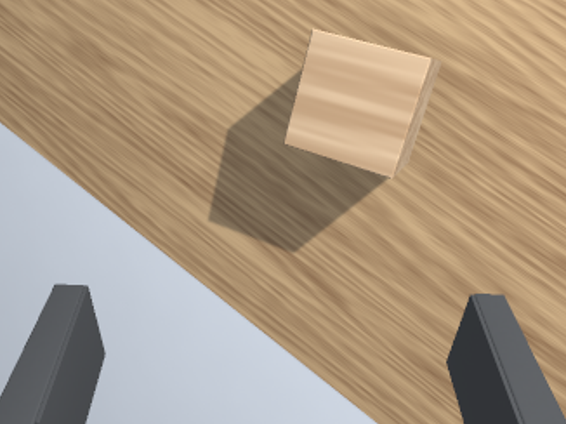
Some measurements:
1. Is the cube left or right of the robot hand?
right
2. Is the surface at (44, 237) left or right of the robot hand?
left
